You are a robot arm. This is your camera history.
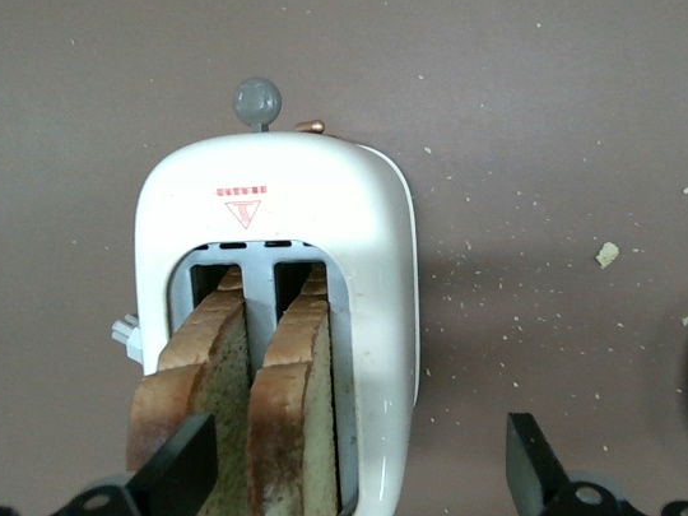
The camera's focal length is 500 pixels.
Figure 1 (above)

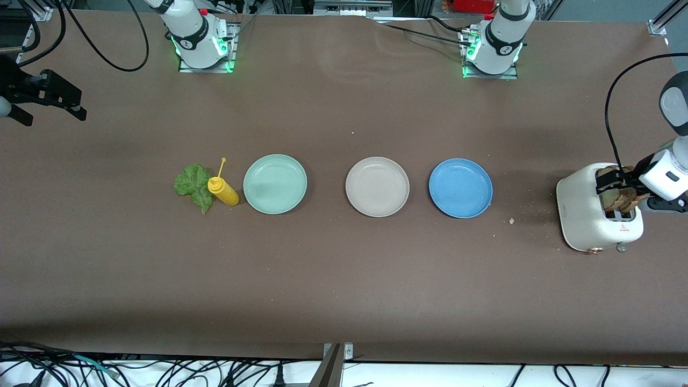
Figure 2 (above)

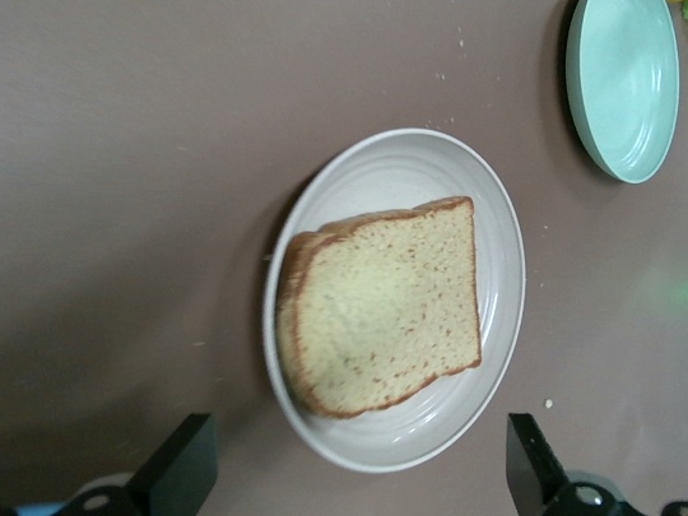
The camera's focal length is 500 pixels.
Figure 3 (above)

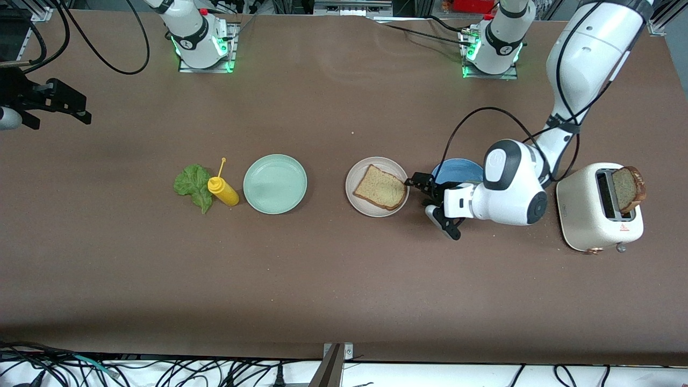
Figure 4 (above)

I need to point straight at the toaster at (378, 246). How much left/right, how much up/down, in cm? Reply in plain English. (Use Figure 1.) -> 0.3 centimeters to the right and 5.2 centimeters up should do it.
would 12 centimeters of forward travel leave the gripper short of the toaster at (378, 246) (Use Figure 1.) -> no
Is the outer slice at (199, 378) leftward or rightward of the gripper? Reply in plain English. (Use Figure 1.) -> Left!
